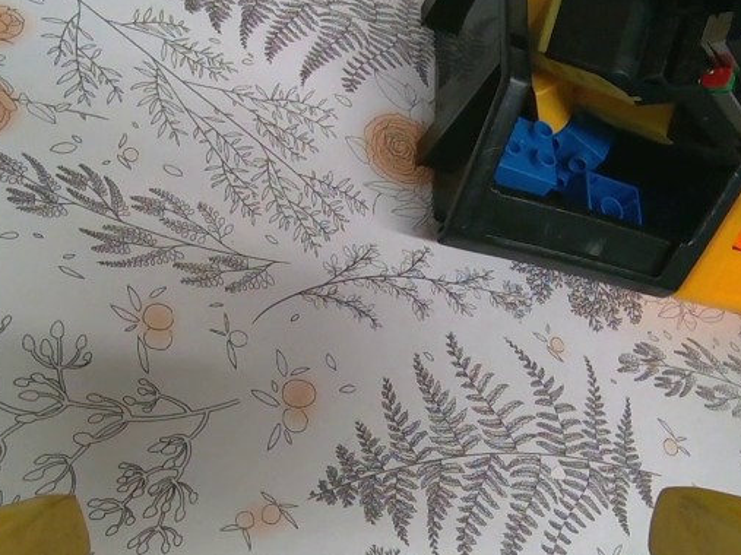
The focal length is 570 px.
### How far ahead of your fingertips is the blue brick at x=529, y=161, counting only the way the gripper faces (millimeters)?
166 millimeters in the pointing direction.

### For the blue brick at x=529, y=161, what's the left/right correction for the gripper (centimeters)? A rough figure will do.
7 centimeters right to line up with the blue brick at x=529, y=161.

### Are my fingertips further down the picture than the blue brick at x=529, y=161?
Yes.

